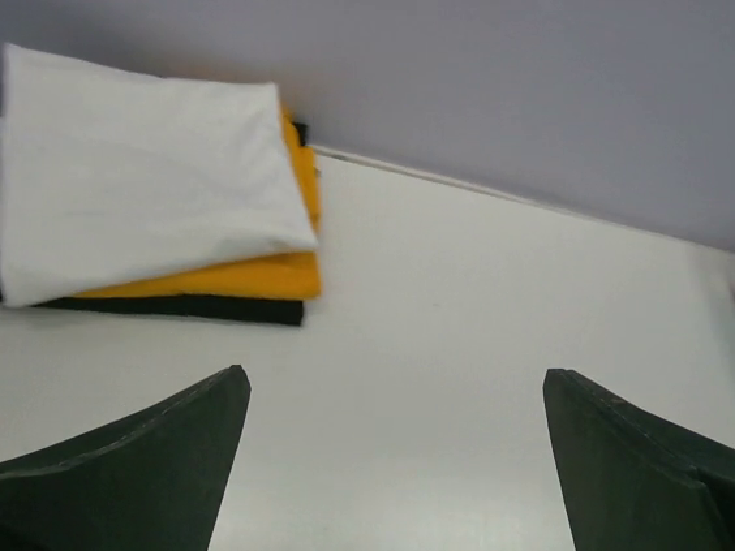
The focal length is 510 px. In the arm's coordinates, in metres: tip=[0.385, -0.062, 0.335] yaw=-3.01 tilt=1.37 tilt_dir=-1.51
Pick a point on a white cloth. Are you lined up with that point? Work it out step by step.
White cloth: pixel (140, 176)
Where the gripper would land, going straight down: (287, 514)
Error right in the image ≈ -0.162 m
Error up in the image ≈ 0.263 m
Image right, in the arm's axes = (cos(yaw), sin(yaw)) = (cos(-3.01), sin(-3.01)) = (-0.991, -0.131)
Image up, in the arm's axes = (-sin(yaw), cos(yaw)) = (0.131, -0.991)
Move = error right × image right + error up × image up = -0.162 × (-0.991, -0.131) + 0.263 × (0.131, -0.991) = (0.195, -0.239) m
New position = tip + move = (0.385, -0.062) + (0.195, -0.239) = (0.580, -0.301) m
Distance to move = √(0.195² + (-0.239)²) = 0.308 m
Lined up (within 0.02 m)? 0.308 ≥ 0.02, so no
